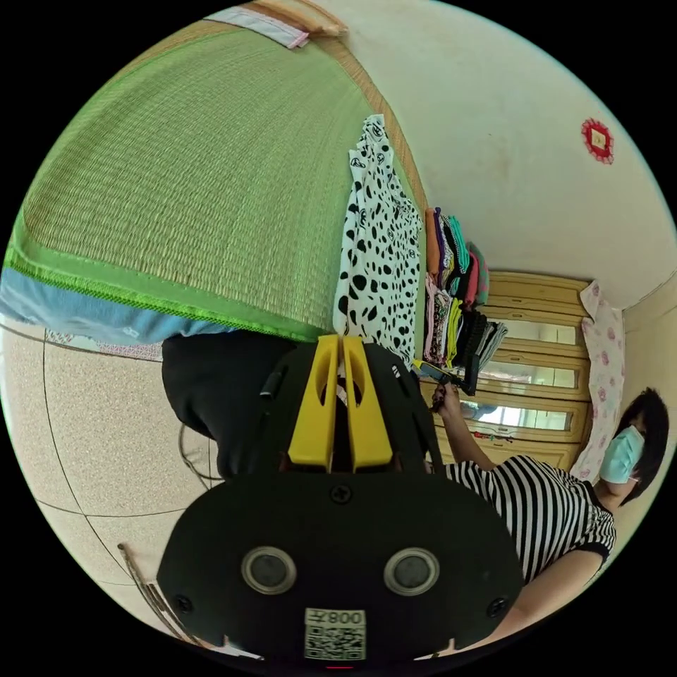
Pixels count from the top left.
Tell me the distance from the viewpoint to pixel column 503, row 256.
Maybe 1.500 meters.
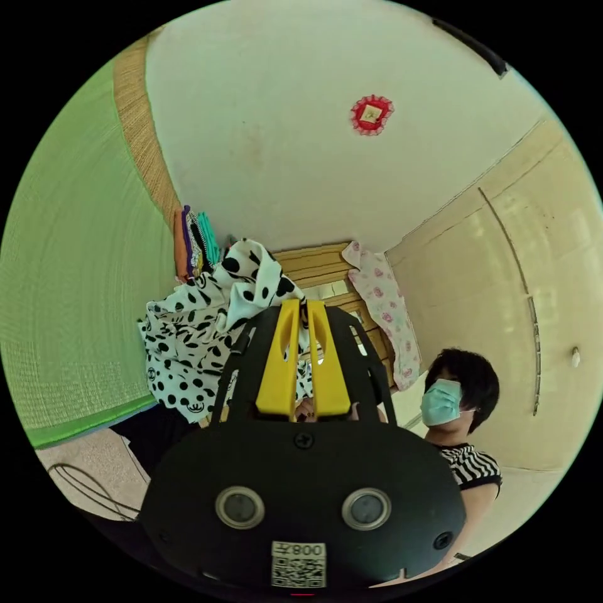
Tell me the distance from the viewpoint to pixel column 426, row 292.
Maybe 2.474 meters.
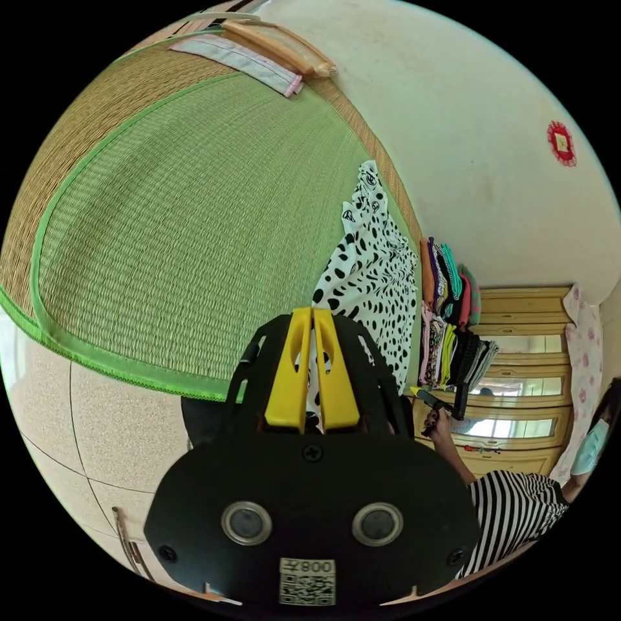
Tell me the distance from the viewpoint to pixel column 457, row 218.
Maybe 0.982 meters.
